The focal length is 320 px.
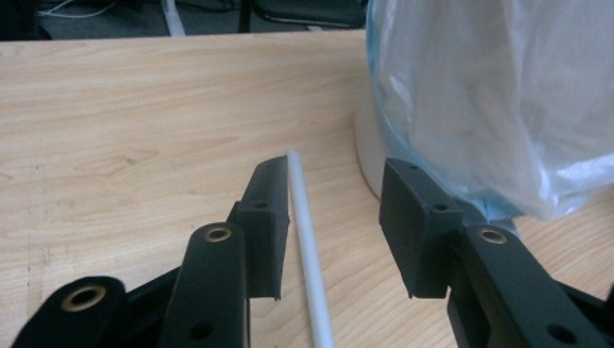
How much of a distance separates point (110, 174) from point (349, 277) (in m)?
0.200

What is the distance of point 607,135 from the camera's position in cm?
16.0

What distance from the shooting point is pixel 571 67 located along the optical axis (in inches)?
5.14

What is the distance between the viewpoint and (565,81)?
13.7 centimetres

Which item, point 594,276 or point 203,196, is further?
point 594,276

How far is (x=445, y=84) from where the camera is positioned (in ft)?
0.576

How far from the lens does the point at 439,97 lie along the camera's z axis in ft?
0.597

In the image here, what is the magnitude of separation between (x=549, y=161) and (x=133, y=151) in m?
0.299

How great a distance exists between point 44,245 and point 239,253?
0.209m

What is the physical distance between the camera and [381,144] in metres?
0.247

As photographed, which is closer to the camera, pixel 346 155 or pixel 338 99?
pixel 346 155

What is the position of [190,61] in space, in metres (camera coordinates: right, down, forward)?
(-0.135, -0.131, 0.363)

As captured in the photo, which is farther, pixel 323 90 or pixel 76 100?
pixel 323 90

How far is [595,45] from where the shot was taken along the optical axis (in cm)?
11.9

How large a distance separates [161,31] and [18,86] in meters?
1.402

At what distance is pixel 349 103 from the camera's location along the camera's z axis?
1.212 feet

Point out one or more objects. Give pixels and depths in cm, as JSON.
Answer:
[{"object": "plastic bag", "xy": [498, 93], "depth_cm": 15.6}, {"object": "thin white rod", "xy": [309, 245], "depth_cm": 22.9}]

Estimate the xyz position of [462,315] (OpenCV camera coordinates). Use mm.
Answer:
(34, 31, 68)
